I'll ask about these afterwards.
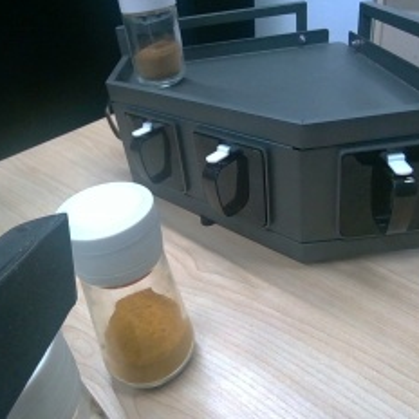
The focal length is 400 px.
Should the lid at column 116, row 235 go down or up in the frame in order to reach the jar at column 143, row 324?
down

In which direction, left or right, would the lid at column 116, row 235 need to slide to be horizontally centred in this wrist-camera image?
right

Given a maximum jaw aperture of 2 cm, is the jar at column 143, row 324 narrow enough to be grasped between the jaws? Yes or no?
No

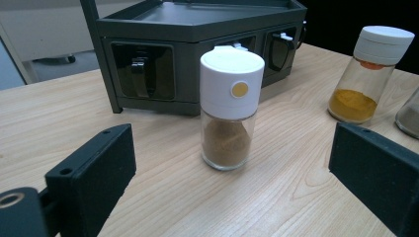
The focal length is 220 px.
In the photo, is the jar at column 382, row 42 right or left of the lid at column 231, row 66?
right

